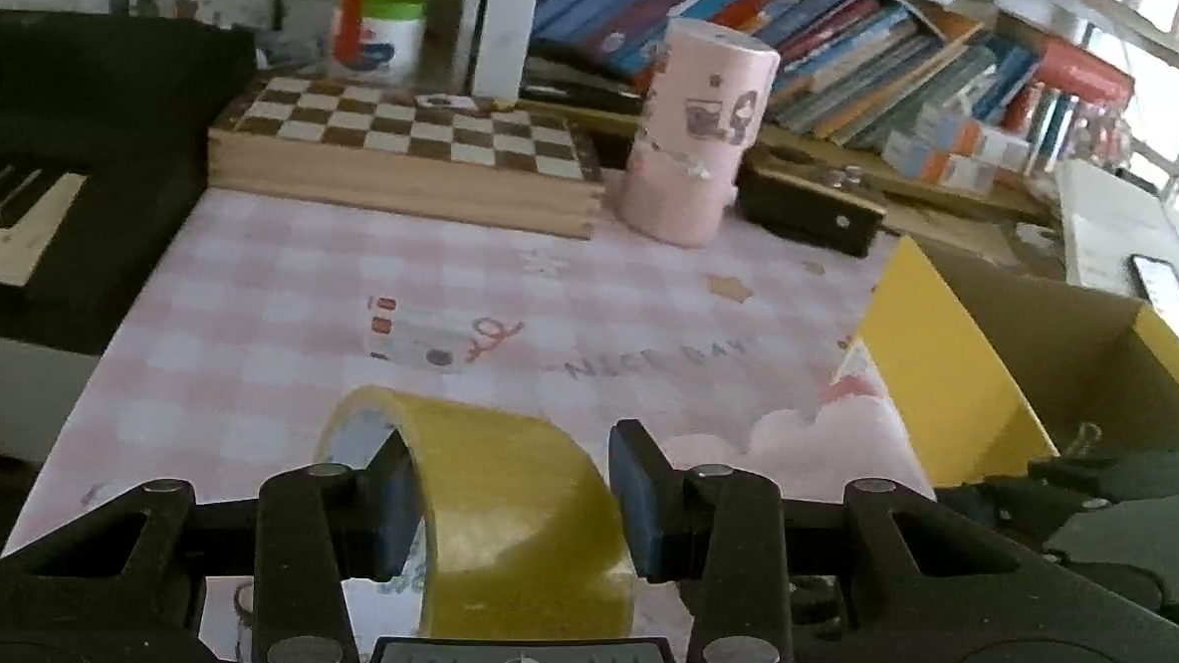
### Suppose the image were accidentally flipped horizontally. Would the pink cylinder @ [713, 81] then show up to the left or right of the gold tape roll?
Left.

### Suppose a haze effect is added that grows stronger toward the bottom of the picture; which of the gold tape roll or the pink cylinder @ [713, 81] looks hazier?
The gold tape roll.

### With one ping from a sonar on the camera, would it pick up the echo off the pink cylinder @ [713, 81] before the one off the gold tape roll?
No.

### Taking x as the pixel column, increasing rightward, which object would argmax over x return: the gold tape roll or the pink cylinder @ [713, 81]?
The pink cylinder.

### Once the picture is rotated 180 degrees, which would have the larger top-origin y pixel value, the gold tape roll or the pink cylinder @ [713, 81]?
The pink cylinder.

